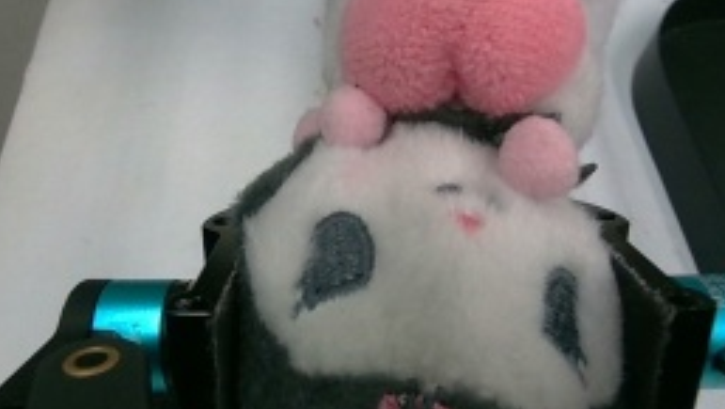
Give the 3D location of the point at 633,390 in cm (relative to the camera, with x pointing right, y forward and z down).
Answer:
(3.0, 6.8, 2.1)

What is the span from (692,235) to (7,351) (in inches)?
10.95

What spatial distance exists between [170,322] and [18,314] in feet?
0.650

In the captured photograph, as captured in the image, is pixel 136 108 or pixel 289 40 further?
pixel 289 40

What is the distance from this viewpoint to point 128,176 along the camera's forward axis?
0.881ft

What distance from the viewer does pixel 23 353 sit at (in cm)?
22.0

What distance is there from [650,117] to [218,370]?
283mm

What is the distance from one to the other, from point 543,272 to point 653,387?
0.73 inches

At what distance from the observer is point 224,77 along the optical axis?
30.6cm

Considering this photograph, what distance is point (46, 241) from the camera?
24.7cm

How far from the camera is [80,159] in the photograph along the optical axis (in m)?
0.272

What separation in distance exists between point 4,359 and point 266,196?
7.89 inches

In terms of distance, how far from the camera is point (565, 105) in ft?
0.222

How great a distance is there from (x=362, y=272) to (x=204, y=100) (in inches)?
10.10

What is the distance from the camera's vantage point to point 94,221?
254 mm

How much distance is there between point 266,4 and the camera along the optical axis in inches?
13.32

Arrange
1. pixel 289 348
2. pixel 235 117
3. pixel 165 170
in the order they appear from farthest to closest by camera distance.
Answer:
1. pixel 235 117
2. pixel 165 170
3. pixel 289 348

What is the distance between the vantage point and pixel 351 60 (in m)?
0.068

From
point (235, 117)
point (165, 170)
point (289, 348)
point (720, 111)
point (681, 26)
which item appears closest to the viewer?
point (289, 348)

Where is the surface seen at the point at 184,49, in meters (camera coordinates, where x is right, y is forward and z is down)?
(-0.091, 0.315, -0.080)

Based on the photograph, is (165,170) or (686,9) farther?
(686,9)

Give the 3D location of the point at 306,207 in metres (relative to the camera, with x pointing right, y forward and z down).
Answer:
(-0.006, 0.065, 0.000)

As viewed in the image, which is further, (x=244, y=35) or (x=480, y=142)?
(x=244, y=35)
